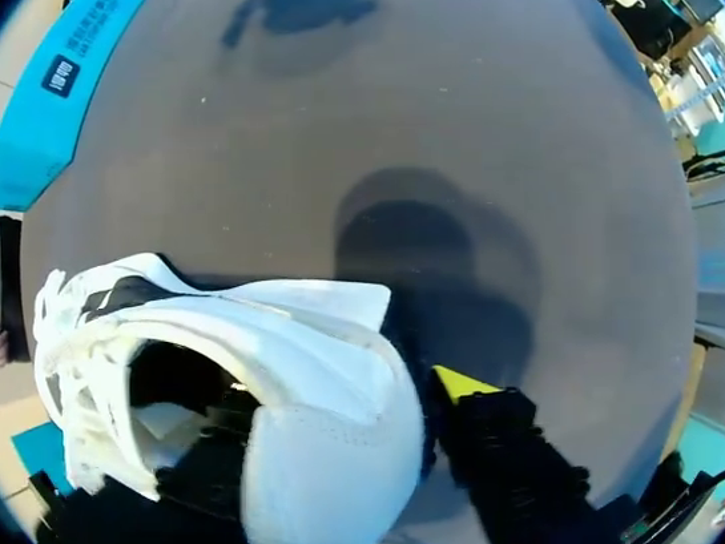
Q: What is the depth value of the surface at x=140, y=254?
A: Approximately 6.3 in.
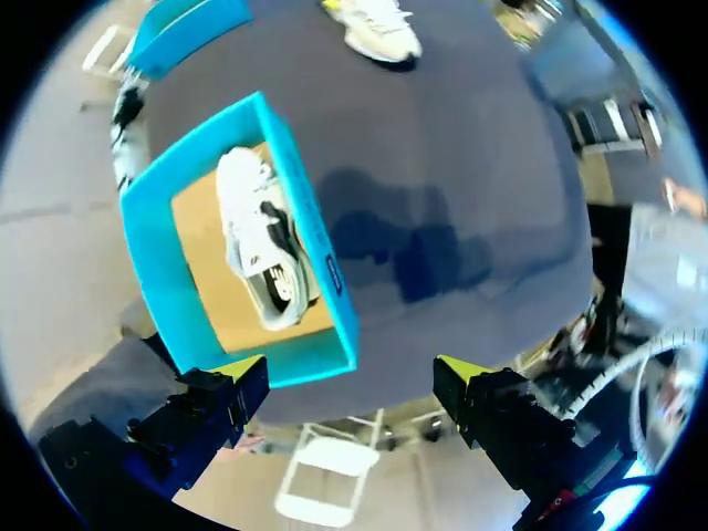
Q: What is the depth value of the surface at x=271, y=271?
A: Approximately 13.8 in.
